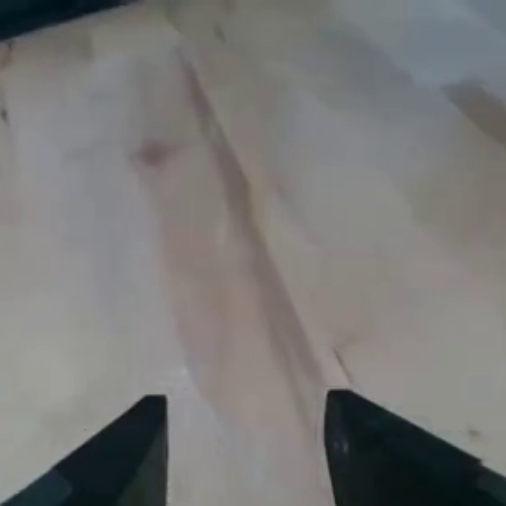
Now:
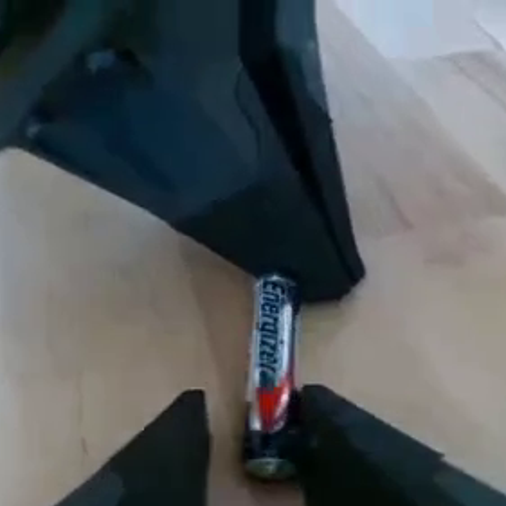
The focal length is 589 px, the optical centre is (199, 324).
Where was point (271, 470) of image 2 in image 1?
moved
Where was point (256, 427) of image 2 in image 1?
moved
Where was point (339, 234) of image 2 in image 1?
moved
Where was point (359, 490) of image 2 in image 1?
on the gripper
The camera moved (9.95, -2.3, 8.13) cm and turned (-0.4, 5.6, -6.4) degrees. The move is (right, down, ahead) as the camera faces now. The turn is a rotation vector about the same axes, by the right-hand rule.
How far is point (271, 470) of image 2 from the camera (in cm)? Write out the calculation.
Match in image 1: it moved, so can't triangulate
Estimated depth ≈ 10.0 cm
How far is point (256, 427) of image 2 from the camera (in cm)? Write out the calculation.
Match in image 1: it moved, so can't triangulate
Estimated depth ≈ 10.2 cm
